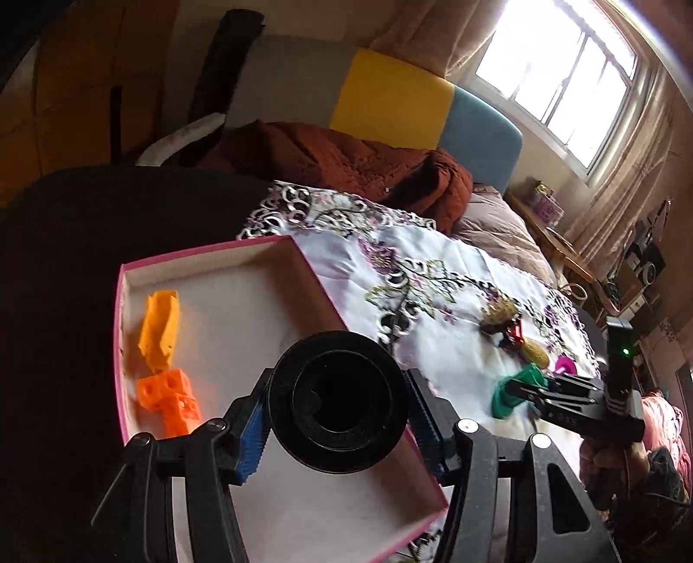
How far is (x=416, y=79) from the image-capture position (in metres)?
0.651

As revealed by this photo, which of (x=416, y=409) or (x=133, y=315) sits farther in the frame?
(x=133, y=315)

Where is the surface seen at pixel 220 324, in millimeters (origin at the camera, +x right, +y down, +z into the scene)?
(-107, 19, 220)

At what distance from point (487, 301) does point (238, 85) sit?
987 millimetres

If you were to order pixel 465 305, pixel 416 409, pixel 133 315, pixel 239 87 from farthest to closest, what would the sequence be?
pixel 239 87
pixel 465 305
pixel 133 315
pixel 416 409

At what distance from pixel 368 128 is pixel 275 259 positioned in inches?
28.84

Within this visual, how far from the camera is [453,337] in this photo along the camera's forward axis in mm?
300

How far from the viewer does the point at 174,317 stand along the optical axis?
19.1 centimetres

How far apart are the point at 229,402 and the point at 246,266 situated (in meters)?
0.146

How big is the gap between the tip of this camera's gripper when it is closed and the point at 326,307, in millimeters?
111

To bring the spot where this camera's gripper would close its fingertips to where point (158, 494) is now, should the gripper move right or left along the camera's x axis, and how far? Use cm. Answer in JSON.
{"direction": "left", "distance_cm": 4.7}

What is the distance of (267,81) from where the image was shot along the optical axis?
0.644 m

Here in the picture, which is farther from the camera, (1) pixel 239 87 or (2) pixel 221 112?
(2) pixel 221 112

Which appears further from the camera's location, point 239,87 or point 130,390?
point 239,87

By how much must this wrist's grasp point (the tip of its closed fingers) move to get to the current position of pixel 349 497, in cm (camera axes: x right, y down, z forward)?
(0.7, 10.8, 2.7)

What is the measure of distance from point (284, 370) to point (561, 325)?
0.632 m

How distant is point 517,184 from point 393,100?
0.907 metres

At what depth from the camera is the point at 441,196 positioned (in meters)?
0.629

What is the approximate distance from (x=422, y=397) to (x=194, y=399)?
0.156 m

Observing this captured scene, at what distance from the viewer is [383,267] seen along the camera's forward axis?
352 millimetres

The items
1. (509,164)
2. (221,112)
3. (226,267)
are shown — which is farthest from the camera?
(509,164)

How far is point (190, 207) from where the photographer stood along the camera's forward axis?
0.316m

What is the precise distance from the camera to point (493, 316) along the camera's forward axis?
1.016 ft

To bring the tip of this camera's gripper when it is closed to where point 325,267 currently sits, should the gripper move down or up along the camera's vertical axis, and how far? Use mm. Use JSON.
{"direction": "up", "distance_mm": 75}

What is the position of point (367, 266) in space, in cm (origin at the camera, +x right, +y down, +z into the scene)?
(3.5, -4.6, 33.9)

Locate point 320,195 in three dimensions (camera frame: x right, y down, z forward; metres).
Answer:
(-0.029, -0.160, 0.374)

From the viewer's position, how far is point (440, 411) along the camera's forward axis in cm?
7.8
